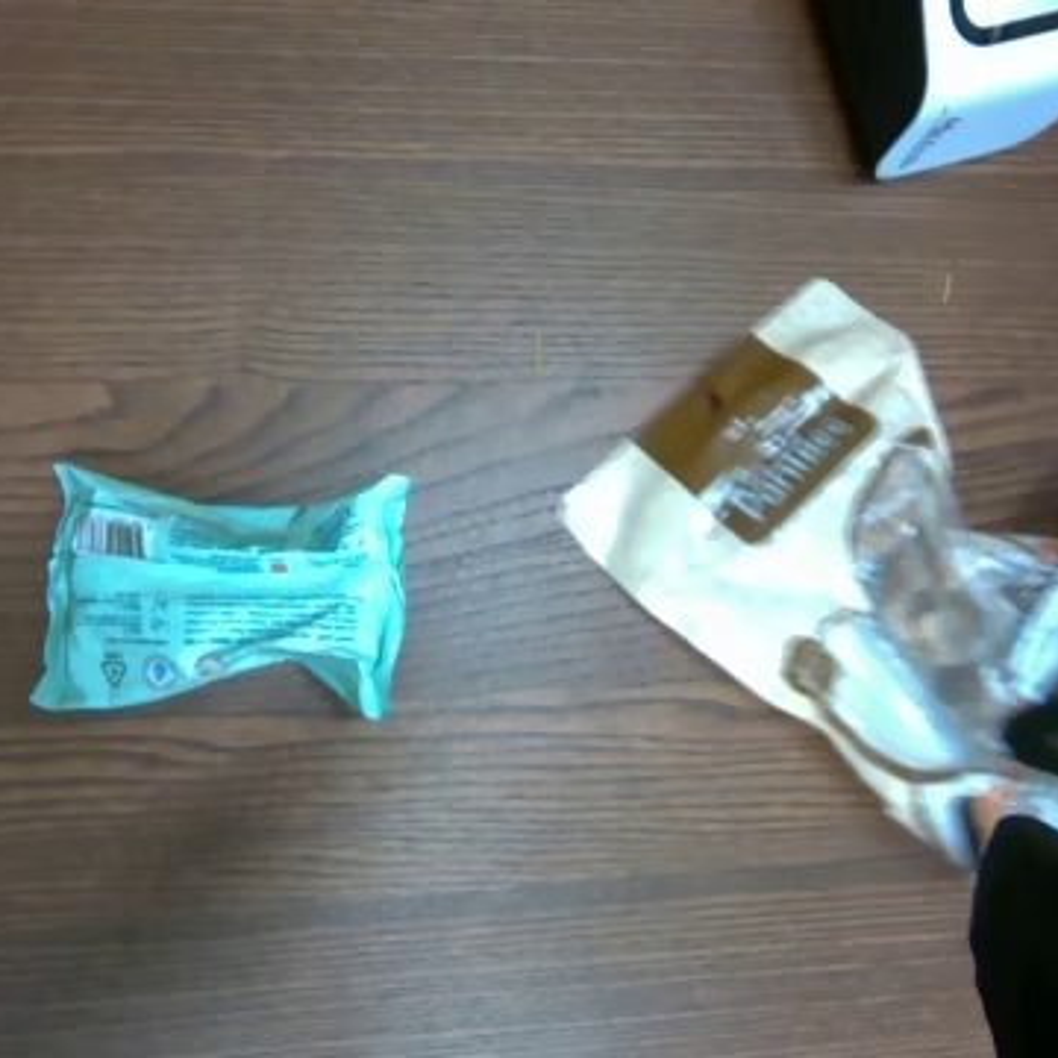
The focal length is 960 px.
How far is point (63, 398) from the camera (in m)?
0.347
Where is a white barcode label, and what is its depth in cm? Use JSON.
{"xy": [110, 533], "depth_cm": 32.1}
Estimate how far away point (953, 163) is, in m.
0.412
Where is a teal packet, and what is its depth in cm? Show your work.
Pixel: (201, 592)
Opposite edges: (49, 587), (404, 599)
Span in pixels = sqrt((404 - 49)**2 + (599 - 587)**2) = 355 px
Real span ~ 12.2 cm
Distance = focal length * real span / span in pixels = 960 * 12.2 / 355 = 33.0 cm
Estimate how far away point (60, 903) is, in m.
0.334
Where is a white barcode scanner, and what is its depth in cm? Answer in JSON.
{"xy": [965, 72], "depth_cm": 34.7}
